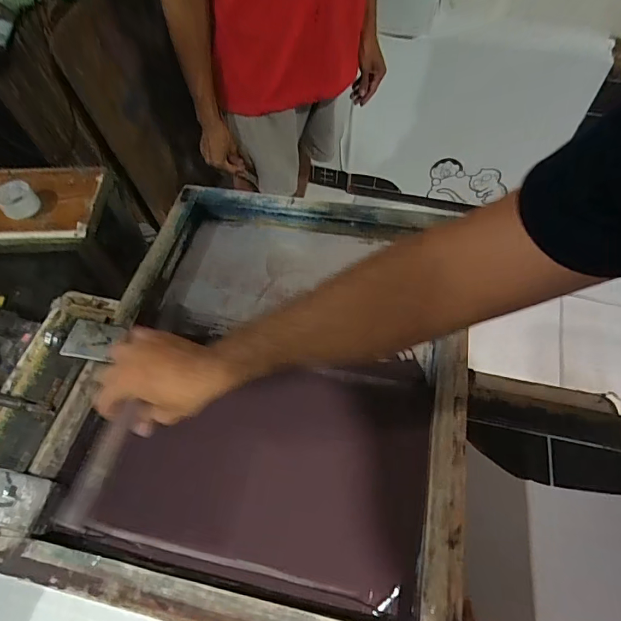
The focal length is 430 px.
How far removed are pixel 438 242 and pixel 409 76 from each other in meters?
1.20

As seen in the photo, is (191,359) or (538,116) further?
(538,116)

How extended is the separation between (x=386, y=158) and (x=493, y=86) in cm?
39.7

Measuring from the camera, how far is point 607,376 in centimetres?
137.7

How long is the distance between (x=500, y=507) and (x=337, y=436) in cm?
24.2

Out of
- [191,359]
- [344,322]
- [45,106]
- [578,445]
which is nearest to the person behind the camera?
[344,322]

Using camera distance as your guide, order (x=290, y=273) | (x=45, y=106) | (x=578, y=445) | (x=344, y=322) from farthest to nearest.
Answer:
1. (x=45, y=106)
2. (x=290, y=273)
3. (x=578, y=445)
4. (x=344, y=322)

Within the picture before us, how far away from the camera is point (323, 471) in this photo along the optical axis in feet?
1.78

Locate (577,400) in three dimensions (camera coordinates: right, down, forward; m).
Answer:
(0.348, 0.117, 0.562)

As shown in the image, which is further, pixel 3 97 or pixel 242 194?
pixel 3 97

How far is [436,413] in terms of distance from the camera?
487 millimetres

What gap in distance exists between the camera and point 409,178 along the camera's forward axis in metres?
1.66

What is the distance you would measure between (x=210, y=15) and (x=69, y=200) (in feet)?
1.70

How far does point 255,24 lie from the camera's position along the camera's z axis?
1.02m

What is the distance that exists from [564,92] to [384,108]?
56.2 centimetres

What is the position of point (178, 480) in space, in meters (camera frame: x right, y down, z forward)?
(-0.158, 0.205, 0.509)

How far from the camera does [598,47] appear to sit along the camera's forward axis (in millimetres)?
1282

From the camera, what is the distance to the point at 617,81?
1257 mm

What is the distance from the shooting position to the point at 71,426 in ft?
1.63

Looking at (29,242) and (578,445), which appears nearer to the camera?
(578,445)

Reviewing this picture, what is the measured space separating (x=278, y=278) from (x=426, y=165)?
1.18m

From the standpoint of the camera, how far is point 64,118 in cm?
131.1

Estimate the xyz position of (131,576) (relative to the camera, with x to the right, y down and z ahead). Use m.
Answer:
(-0.175, 0.261, 0.414)
